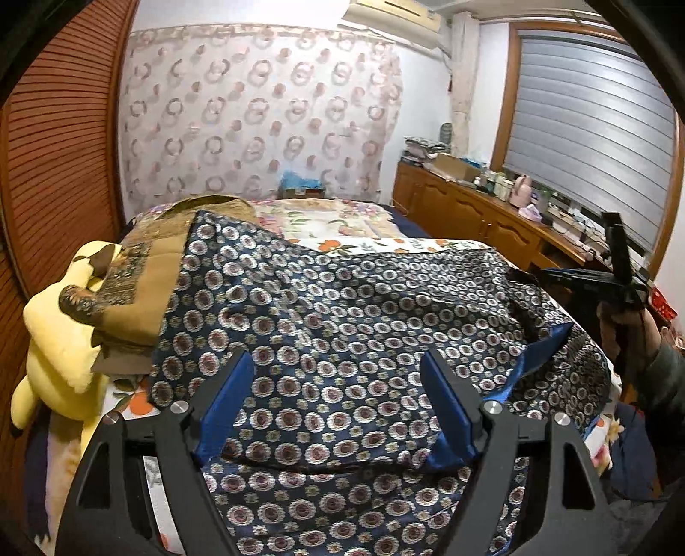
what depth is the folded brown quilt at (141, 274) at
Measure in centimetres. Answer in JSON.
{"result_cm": 22.1}
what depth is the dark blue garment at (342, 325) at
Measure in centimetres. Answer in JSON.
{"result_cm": 25.1}
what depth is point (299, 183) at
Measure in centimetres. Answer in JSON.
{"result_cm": 185.5}
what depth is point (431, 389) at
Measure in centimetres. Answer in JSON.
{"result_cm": 9.2}
